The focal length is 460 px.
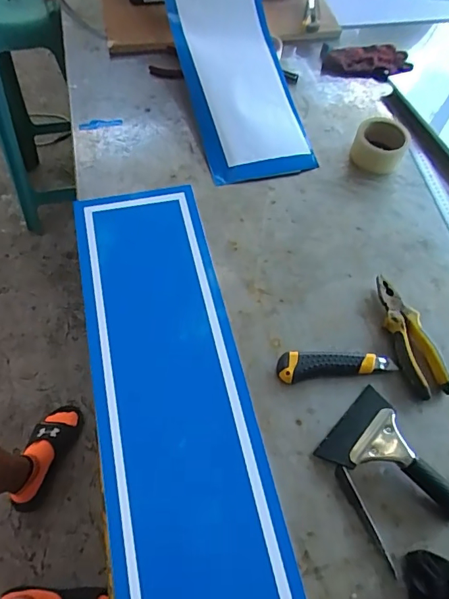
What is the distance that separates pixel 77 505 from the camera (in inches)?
47.99

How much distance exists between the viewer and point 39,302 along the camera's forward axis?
1.50m

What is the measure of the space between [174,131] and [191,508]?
680 millimetres

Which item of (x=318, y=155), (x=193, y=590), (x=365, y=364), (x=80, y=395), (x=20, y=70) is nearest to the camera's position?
(x=365, y=364)

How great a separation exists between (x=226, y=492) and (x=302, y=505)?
27.2 centimetres

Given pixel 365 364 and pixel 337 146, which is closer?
pixel 365 364

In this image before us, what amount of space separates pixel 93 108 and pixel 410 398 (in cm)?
76.9

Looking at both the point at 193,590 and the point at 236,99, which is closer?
the point at 193,590

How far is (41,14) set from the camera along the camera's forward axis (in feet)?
3.62

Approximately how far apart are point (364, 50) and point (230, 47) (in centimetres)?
30.8

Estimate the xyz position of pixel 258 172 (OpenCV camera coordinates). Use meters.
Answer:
(0.061, -0.227, 0.819)

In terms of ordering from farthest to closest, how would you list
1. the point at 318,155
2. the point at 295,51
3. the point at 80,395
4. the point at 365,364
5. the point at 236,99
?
1. the point at 80,395
2. the point at 295,51
3. the point at 236,99
4. the point at 318,155
5. the point at 365,364

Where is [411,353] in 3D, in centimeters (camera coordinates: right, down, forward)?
(26.0, 7.6, 63.8)

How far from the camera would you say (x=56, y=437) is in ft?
4.11

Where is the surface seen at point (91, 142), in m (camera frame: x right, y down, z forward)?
(-0.246, -0.290, 0.845)

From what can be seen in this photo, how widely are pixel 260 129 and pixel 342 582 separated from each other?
0.76m

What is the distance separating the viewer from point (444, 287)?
71.8cm

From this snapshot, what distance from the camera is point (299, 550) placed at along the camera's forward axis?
1.734ft

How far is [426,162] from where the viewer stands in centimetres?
83.7

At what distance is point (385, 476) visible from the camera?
0.57 m

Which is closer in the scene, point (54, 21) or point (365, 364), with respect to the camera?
point (365, 364)

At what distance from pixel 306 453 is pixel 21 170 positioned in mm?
1283

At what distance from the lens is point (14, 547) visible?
1.17 metres
